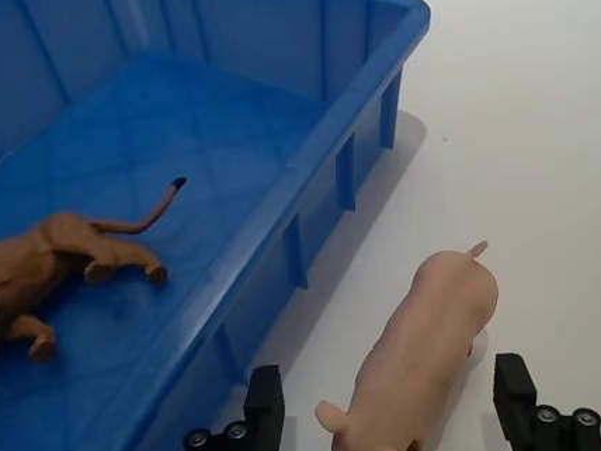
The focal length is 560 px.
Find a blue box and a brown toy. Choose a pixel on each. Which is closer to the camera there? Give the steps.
Blue box: at (136, 56), depth ~ 31.2 cm
Brown toy: at (407, 375), depth ~ 16.6 cm
Comparison: 16.6 < 31.2
Closer to the camera: brown toy
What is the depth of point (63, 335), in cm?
21.0
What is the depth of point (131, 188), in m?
0.26
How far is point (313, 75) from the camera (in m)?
0.29
